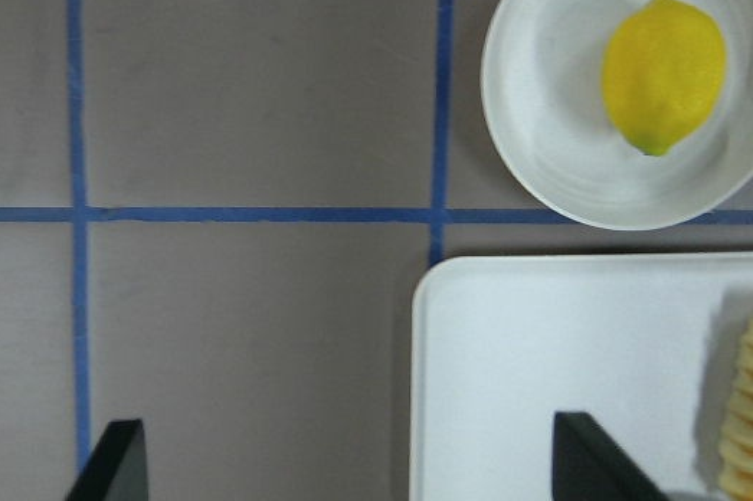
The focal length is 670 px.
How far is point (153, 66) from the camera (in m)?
0.433
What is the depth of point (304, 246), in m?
0.449
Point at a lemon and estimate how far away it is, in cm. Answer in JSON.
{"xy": [664, 59], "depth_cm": 38.3}
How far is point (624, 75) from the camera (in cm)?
39.9
